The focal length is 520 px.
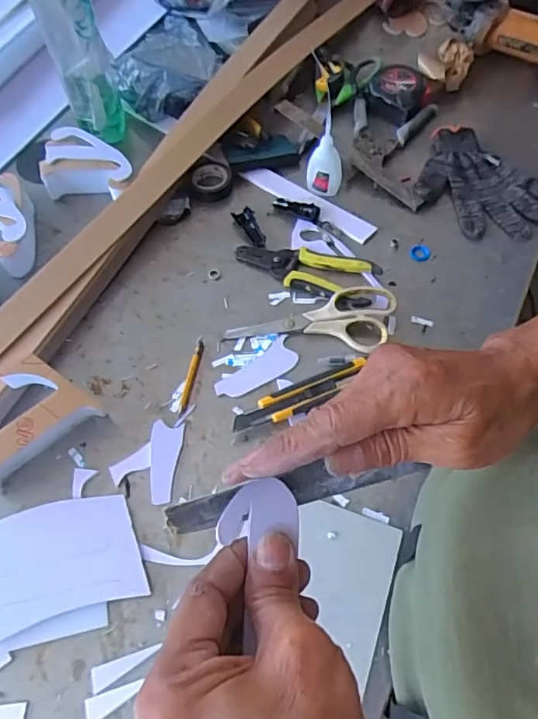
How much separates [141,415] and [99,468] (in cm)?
6.5

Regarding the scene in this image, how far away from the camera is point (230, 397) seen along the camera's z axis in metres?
0.551

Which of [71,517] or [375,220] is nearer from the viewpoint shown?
[71,517]

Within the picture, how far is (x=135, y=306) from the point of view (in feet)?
2.009

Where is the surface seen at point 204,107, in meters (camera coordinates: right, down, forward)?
(-0.089, -0.344, 0.707)

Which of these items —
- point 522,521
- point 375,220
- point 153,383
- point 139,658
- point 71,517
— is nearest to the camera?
point 522,521

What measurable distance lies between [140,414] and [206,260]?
0.688ft

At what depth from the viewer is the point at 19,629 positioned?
0.435 metres

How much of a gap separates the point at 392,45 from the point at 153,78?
425 millimetres

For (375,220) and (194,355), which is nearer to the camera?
(194,355)

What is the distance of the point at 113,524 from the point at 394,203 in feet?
1.673

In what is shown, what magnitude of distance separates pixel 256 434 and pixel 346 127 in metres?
0.477

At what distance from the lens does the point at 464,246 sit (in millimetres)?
642

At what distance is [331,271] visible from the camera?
62.5 centimetres

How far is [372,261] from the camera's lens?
2.061ft

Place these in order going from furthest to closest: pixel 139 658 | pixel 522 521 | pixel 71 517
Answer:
pixel 71 517 > pixel 139 658 > pixel 522 521

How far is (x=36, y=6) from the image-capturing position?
1.957 ft

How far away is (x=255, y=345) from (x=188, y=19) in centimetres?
65.8

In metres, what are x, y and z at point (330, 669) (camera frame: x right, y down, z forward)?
(0.023, 0.114, 0.195)

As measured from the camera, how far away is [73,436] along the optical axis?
0.536 m

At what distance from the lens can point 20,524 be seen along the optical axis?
481 mm

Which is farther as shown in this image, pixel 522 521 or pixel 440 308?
pixel 440 308

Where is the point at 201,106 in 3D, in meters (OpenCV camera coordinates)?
(-0.092, -0.346, 0.705)
